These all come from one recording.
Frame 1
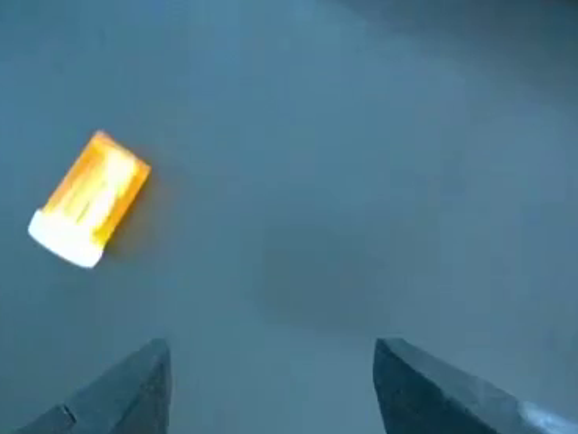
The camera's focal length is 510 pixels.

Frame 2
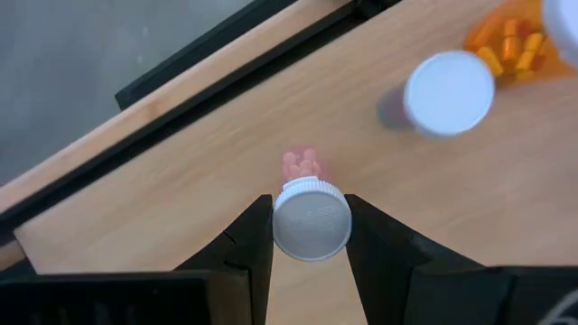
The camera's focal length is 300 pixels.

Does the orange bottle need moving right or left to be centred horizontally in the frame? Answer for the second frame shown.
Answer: left
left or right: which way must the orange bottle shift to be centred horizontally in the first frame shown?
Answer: right
